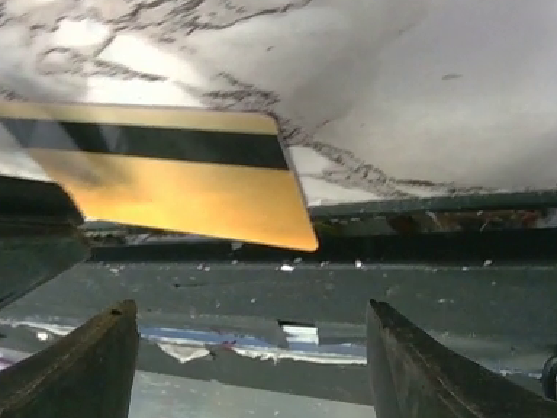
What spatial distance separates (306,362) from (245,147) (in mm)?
139

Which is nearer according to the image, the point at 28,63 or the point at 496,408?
the point at 496,408

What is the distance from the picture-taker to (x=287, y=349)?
0.239 meters

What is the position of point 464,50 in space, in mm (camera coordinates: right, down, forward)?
(31, -26, 95)

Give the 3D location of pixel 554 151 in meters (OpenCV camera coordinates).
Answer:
(0.052, -0.011, 0.107)

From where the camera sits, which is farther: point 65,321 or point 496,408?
point 65,321

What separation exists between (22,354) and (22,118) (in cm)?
36.2

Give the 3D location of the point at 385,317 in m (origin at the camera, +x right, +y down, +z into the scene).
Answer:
(0.024, 0.025, 0.129)

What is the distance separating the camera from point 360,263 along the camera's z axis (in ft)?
0.561

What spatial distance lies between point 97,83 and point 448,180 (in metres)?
0.083

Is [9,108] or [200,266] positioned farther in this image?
[200,266]

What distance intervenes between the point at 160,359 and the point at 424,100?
0.849 ft

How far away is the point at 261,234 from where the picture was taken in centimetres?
16.8

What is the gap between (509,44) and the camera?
9.2 centimetres

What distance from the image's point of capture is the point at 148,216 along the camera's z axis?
0.595 ft

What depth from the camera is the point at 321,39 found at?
0.337 feet

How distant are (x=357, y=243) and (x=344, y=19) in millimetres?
85

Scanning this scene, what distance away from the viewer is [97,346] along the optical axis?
114 millimetres

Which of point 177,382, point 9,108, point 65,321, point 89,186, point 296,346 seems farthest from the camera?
point 177,382

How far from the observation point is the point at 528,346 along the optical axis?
6.92 inches

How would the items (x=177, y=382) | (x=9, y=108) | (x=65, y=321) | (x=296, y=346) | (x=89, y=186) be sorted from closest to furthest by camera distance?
(x=9, y=108), (x=89, y=186), (x=296, y=346), (x=65, y=321), (x=177, y=382)

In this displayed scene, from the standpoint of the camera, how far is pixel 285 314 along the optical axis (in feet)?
0.719

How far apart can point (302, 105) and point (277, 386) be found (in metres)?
0.210
